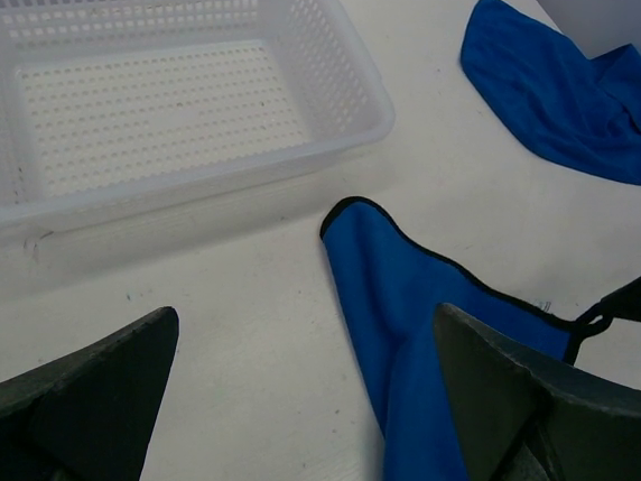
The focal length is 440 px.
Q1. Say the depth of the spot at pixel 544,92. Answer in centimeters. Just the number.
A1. 61.2

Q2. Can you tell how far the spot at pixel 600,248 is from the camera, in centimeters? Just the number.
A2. 53.0

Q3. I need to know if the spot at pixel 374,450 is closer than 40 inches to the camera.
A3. Yep

